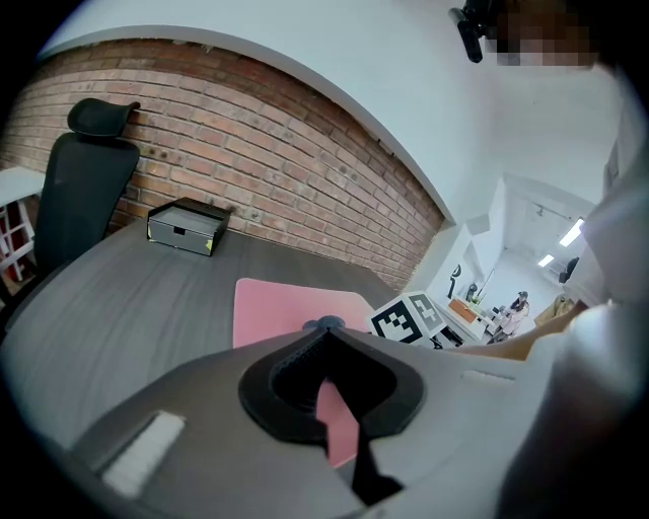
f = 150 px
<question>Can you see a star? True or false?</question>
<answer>false</answer>
<question>Work out whether the spot at pixel (373, 190) or the spot at pixel (275, 192) is the more distant one.</question>
<answer>spot at pixel (373, 190)</answer>
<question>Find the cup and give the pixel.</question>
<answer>not visible</answer>
<question>Can the camera see the low black box right now? True or false?</question>
<answer>true</answer>
